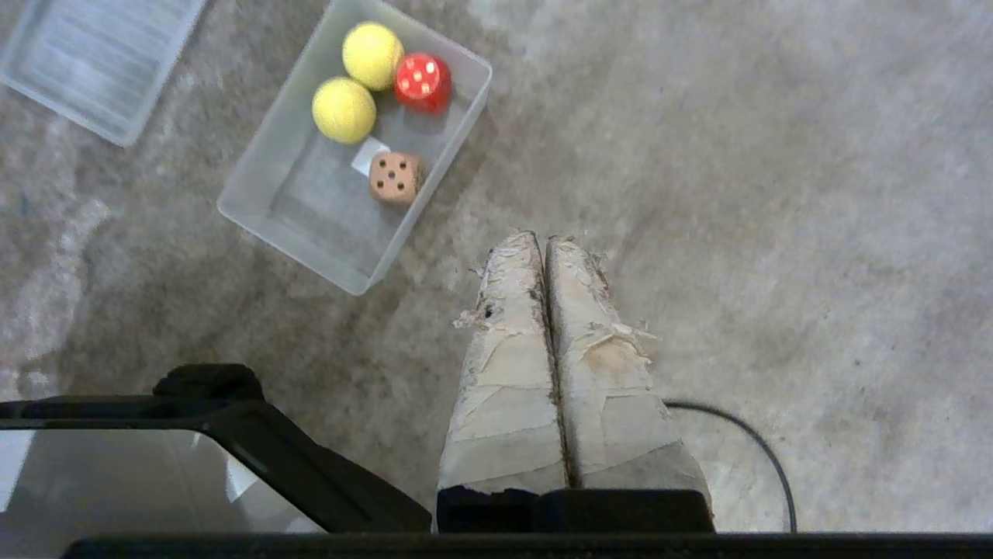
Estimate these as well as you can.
### Does the tan die seen at (396, 177) stretch wider than 30 mm? Write 1 for yes and 0 for no.
1

### I'm about to grab the red die seen at (422, 81). How wide is it?
60 mm

### Compute the depth of the flat ribbed lid in camera coordinates.
590 mm

